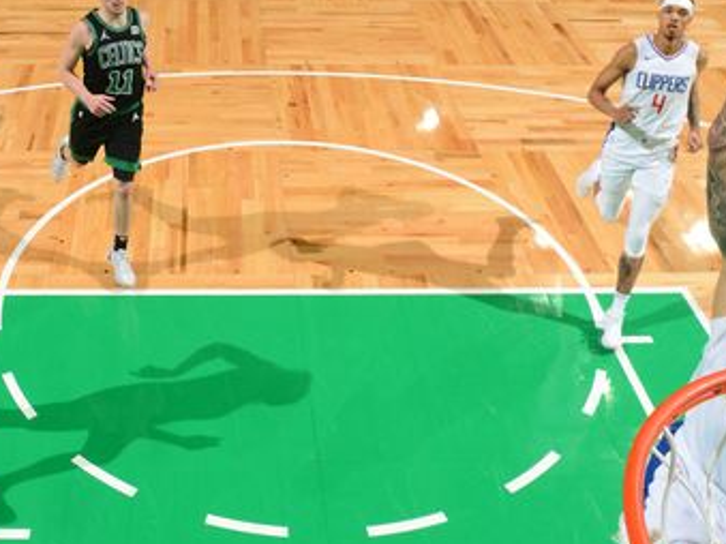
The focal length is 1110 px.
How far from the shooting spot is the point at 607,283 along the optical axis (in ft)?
22.3

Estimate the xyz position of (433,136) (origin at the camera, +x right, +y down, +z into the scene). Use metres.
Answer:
(0.56, -1.04, 8.63)

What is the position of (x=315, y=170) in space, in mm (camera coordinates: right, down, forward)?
(-313, -718, 8165)

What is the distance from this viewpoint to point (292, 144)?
27.9 feet

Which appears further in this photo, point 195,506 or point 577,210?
point 577,210

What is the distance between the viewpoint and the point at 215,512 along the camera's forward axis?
510 centimetres

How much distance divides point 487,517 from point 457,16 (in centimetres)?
697

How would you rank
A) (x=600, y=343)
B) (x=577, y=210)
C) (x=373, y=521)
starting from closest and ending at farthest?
(x=373, y=521) < (x=600, y=343) < (x=577, y=210)

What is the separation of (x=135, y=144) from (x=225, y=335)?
4.08 feet

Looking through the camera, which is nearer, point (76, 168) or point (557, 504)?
point (557, 504)

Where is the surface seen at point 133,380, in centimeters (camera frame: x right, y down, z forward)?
(-116, 57, 598)

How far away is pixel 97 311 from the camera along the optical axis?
6.57m

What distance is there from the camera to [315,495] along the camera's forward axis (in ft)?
17.0

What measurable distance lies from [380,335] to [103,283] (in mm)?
1680

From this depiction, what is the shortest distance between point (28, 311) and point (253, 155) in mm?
2343

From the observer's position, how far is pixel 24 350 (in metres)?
6.22

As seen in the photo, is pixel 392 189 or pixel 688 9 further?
pixel 392 189

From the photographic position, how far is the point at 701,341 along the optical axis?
6.22 metres

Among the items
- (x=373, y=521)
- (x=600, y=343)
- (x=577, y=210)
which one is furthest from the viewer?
(x=577, y=210)

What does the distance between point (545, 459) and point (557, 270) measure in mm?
1840

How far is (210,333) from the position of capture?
637cm

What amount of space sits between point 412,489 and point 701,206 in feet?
12.1

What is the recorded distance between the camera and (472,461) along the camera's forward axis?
5.38 meters
